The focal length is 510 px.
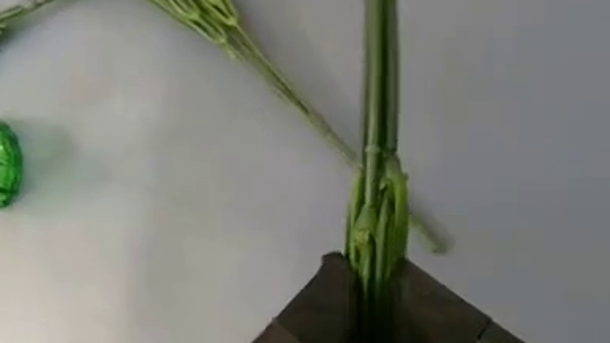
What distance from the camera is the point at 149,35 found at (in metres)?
0.296

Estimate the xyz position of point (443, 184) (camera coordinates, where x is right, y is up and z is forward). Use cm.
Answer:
(6.1, -0.6, 22.2)

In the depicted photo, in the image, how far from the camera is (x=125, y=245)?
0.307m

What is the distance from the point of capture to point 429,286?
0.088 metres

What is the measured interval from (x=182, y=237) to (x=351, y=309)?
0.713 feet

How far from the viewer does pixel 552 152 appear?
0.203 m

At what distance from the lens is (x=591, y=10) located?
19.6cm

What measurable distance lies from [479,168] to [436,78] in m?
0.043

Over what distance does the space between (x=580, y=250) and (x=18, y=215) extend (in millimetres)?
341

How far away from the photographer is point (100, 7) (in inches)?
12.33

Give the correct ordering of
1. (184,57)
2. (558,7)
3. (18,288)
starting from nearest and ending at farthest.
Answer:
(558,7)
(184,57)
(18,288)

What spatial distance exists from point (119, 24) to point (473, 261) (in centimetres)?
23.8

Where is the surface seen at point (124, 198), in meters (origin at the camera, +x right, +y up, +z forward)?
(-0.107, -0.016, 0.307)

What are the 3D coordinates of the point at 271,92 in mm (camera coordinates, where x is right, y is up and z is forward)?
(-17, 40, 261)

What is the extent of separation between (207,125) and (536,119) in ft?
0.537

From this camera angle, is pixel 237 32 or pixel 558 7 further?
pixel 237 32

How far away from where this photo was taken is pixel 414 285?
8.9 cm

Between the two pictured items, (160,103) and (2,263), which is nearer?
(160,103)

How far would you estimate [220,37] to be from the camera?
261 mm

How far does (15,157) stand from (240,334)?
19.9 centimetres

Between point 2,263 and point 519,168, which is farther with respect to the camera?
point 2,263

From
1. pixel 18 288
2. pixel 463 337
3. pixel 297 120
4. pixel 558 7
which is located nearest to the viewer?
pixel 463 337

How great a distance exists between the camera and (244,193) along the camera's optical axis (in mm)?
269
